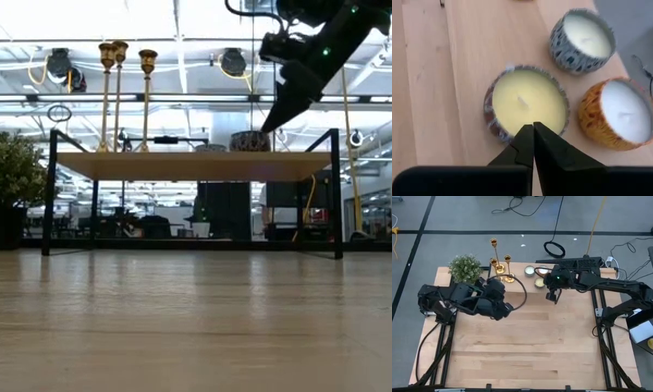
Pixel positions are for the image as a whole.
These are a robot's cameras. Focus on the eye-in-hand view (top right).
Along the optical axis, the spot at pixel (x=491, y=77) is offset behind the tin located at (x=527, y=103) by 3.0 cm.
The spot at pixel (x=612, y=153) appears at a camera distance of 16.5 cm.
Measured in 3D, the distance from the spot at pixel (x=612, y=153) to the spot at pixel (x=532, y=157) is 13.3 cm.
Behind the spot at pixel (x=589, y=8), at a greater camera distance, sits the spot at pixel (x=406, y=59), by 5.1 cm.
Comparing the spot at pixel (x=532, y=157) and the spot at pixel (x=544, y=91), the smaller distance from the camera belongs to the spot at pixel (x=532, y=157).
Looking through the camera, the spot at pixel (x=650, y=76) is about 179.7 cm away.
